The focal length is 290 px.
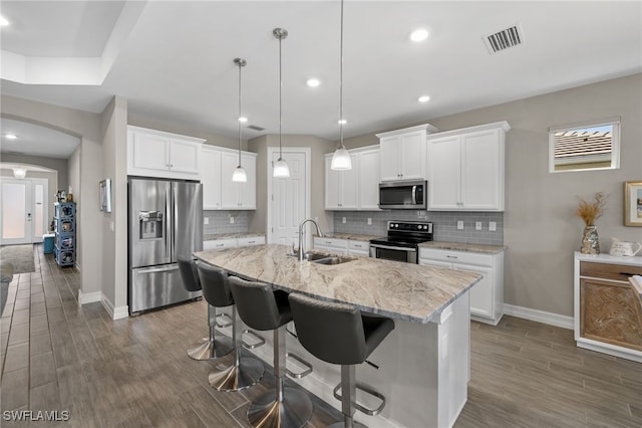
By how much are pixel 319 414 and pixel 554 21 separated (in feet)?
10.9

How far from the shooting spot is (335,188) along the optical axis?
541 cm

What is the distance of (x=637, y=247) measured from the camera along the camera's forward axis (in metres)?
2.89

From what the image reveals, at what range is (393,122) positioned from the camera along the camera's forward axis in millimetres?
4668

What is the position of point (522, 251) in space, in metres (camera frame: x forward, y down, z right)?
(3.65, 0.48, 2.56)

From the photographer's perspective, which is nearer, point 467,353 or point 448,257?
point 467,353

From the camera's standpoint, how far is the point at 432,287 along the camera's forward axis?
1.69 meters

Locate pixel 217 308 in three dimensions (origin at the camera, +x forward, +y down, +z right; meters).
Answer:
(3.26, 1.07, -1.18)

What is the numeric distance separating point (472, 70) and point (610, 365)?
2991 millimetres

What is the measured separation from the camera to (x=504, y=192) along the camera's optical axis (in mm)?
3678

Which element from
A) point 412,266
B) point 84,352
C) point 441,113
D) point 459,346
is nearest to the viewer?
point 459,346

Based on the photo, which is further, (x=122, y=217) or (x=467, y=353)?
(x=122, y=217)

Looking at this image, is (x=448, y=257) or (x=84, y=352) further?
(x=448, y=257)

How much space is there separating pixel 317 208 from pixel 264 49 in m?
3.30

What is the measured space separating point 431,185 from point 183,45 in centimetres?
339

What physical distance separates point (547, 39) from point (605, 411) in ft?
9.34

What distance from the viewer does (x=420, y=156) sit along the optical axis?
4160mm

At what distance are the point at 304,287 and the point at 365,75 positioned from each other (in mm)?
2411

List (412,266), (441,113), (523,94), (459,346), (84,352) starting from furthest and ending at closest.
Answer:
(441,113) → (523,94) → (84,352) → (412,266) → (459,346)

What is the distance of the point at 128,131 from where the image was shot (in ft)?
12.3

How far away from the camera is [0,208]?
31.0ft

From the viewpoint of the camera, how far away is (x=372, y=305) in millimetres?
1369

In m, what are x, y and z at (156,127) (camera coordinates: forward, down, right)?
(4.60, -1.39, -2.62)
